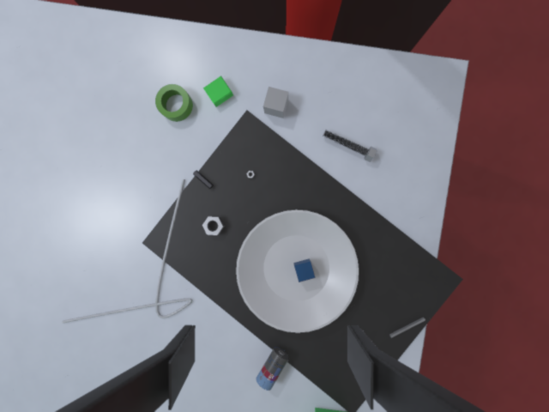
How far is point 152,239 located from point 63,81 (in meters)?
0.279

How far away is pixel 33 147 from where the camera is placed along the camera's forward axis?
44.6cm

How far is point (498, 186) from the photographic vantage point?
125.7cm

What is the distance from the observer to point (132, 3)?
69.9cm

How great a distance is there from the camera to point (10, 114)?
44.8 cm

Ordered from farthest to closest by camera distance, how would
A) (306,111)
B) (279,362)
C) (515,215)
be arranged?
(515,215) → (306,111) → (279,362)

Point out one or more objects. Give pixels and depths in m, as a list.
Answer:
- battery (272,368): 0.401 m
- nut (208,227): 0.422 m
- block (304,270): 0.398 m
- plate (278,276): 0.423 m
- bolt (352,146): 0.416 m

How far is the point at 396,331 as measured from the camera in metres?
0.417

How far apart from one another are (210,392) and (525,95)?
1.624 m

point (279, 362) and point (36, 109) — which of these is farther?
point (36, 109)

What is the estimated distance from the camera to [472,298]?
1.255 metres

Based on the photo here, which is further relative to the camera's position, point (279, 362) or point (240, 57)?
point (240, 57)

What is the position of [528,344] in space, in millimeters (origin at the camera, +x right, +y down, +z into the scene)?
(1088, 592, 1245)

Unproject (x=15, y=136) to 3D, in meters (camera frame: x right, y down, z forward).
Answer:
(-0.399, -0.106, 0.447)

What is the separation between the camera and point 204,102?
437mm

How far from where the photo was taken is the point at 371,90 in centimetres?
42.8

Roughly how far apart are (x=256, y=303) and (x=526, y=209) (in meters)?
1.396

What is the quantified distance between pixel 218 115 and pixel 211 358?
1.188 feet
